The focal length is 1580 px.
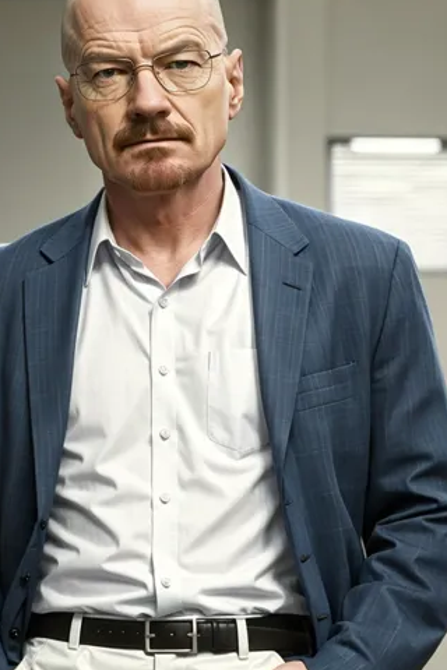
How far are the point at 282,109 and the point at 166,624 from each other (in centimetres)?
520

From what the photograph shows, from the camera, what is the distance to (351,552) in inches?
64.1

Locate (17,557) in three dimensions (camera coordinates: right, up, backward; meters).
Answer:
(-0.22, -0.23, -1.65)

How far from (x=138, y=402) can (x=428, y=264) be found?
5288 millimetres

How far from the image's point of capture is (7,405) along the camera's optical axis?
167cm

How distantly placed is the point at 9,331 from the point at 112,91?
0.28 meters

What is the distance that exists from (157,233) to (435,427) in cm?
36

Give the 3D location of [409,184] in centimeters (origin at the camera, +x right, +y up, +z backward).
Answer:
(80, 65, -684)

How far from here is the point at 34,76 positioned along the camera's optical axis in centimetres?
671

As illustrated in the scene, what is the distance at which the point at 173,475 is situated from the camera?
1588mm

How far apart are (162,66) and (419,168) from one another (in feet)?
17.4

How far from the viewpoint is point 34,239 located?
1769 millimetres

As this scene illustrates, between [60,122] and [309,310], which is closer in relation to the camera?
[309,310]

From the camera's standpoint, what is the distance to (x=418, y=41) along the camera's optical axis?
679 centimetres

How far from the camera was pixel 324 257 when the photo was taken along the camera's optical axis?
5.55ft

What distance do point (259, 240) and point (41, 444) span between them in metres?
0.32

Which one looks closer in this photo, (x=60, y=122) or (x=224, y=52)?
(x=224, y=52)

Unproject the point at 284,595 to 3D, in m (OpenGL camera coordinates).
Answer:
(0.06, -0.26, -1.58)

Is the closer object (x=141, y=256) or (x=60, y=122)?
(x=141, y=256)

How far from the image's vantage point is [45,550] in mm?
1618

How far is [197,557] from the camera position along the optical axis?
61.4 inches
